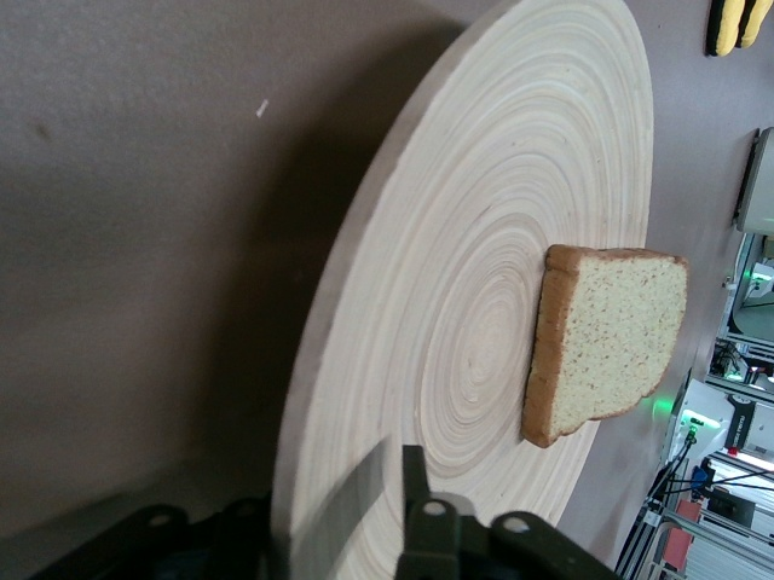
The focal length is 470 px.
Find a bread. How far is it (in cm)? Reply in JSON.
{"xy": [611, 311], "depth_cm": 26.5}
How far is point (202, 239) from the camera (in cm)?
11.5
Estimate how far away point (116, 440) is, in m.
0.110
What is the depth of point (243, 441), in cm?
13.9
